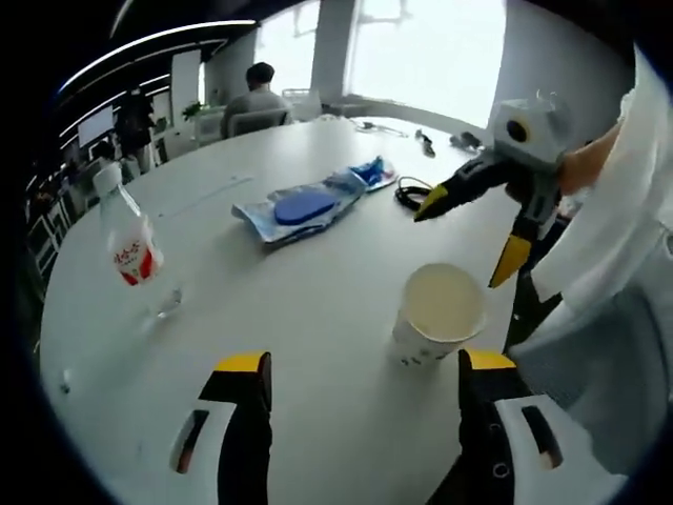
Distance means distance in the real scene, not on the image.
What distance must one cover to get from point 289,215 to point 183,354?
0.795 ft

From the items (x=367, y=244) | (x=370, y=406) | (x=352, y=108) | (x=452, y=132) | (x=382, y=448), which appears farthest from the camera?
(x=352, y=108)

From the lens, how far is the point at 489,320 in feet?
0.758

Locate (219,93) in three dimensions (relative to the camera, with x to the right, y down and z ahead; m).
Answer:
(-3.369, -4.018, 3.436)

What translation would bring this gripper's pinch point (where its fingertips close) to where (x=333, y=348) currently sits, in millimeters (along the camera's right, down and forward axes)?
(-20, 32, 70)

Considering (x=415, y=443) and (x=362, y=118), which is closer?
(x=415, y=443)

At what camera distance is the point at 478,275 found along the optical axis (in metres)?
0.287

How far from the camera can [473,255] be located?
1.053 ft

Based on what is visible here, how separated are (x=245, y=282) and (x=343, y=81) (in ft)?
9.432

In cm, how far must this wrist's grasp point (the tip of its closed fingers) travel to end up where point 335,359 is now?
7.6

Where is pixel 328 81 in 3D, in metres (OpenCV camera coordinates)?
(-0.389, -2.288, 2.176)

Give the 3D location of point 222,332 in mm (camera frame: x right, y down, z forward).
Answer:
(-138, 74, 187)

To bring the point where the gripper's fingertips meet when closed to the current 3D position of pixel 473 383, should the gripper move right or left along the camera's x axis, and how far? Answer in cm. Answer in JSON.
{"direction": "right", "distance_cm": 5.1}

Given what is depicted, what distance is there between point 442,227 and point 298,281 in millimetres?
257

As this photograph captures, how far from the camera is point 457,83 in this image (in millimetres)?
1495

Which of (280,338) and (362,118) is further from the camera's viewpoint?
(362,118)

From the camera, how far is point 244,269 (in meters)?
0.253

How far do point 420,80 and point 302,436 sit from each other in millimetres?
2621

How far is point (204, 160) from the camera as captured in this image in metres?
0.577

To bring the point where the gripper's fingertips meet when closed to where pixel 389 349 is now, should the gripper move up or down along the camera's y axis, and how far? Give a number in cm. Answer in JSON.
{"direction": "down", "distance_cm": 3.5}

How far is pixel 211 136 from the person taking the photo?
1.464 meters

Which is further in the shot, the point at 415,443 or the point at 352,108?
the point at 352,108

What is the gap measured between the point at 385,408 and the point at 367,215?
291 mm

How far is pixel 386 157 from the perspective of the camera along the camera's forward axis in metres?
0.640

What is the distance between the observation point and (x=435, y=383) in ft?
0.572

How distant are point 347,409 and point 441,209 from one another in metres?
0.211

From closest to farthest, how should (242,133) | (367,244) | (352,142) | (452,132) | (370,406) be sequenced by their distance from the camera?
(370,406) → (367,244) → (352,142) → (242,133) → (452,132)
